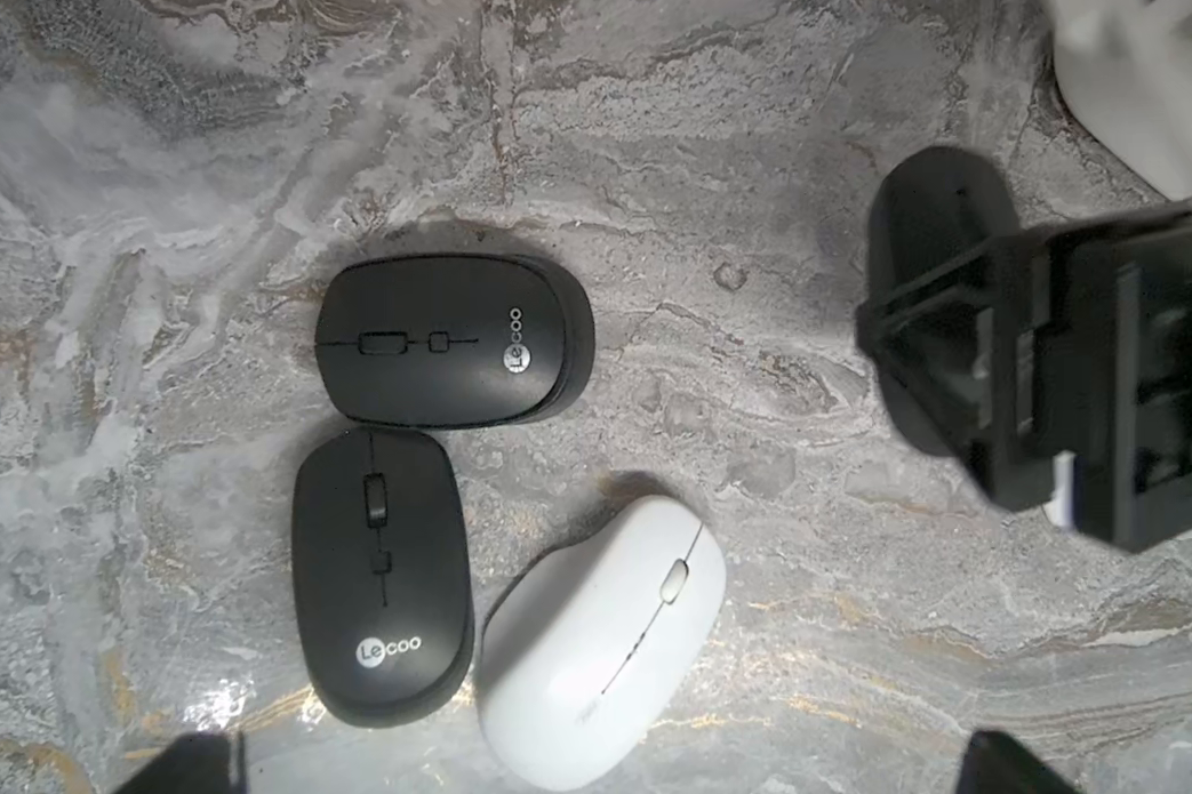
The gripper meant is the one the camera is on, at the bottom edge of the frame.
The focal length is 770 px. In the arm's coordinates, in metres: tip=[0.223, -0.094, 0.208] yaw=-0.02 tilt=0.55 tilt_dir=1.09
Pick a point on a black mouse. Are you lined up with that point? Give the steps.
Black mouse: pixel (452, 337)
Spot straight below the gripper: (467, 517)
Offset right in the picture ~ -0.006 m
Offset up in the picture ~ 0.059 m
Picture right, in the arm's axes = (cos(yaw), sin(yaw)) = (cos(-0.02), sin(-0.02)) = (1.000, -0.020)
Picture up, in the arm's axes = (-sin(yaw), cos(yaw)) = (0.020, 1.000)
Move = offset right * picture right + offset up * picture up = -0.006 * (1.000, -0.020) + 0.059 * (0.020, 1.000) = (-0.005, 0.059) m
Target = tip + move = (0.223, -0.094) + (-0.005, 0.059) = (0.218, -0.035) m
Length of the move = sqrt((-0.005)**2 + 0.059**2) = 0.059 m
Lined up (within 0.02 m)? 0.059 >= 0.02, so no
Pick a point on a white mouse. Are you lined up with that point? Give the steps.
White mouse: pixel (597, 632)
Spot straight below the gripper: (467, 517)
Offset right in the picture ~ 0.044 m
Offset up in the picture ~ -0.038 m
Picture right, in the arm's axes = (cos(yaw), sin(yaw)) = (cos(-0.02), sin(-0.02)) = (1.000, -0.020)
Picture up, in the arm's axes = (-sin(yaw), cos(yaw)) = (0.020, 1.000)
Move = offset right * picture right + offset up * picture up = 0.044 * (1.000, -0.020) + (-0.038) * (0.020, 1.000) = (0.043, -0.039) m
Target = tip + move = (0.223, -0.094) + (0.043, -0.039) = (0.266, -0.133) m
Length of the move = sqrt(0.043**2 + (-0.039)**2) = 0.058 m
Lined up (within 0.02 m)? 0.058 >= 0.02, so no
